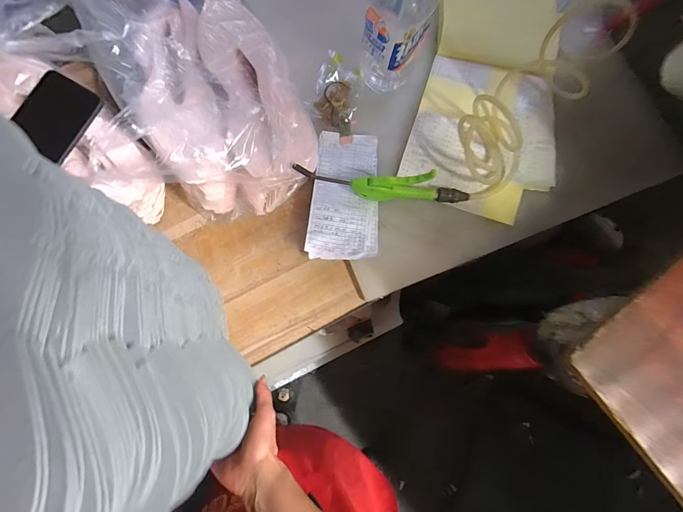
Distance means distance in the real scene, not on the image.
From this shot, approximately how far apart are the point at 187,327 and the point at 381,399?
32.58 inches

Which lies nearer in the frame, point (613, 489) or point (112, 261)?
point (112, 261)

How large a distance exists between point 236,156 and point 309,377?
2.885ft

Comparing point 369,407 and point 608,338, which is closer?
point 608,338

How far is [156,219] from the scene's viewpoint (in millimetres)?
527

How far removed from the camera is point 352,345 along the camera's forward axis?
98.9cm

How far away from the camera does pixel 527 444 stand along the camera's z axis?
1320 millimetres

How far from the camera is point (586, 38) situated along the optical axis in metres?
0.606

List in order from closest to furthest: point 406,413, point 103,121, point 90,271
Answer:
point 90,271
point 103,121
point 406,413

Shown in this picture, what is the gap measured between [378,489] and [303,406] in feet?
1.618

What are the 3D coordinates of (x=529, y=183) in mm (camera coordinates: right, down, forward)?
(292, -114, 548)

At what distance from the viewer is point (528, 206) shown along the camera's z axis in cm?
55.3

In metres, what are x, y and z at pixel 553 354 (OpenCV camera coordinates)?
(0.221, 0.103, 0.374)

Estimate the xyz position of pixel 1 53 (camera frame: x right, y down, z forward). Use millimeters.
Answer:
(-411, -245, 404)

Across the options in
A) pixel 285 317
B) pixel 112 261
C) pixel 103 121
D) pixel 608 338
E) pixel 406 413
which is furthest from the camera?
pixel 406 413

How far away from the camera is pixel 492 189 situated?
0.548m

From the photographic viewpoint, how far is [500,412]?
1.469 m

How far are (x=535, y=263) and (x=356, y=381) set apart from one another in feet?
2.347

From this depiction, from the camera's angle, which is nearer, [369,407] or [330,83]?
[330,83]

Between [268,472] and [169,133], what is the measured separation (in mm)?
405

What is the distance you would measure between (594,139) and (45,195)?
29.51 inches

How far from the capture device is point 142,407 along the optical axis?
22.2cm

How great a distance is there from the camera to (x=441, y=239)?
0.560 metres
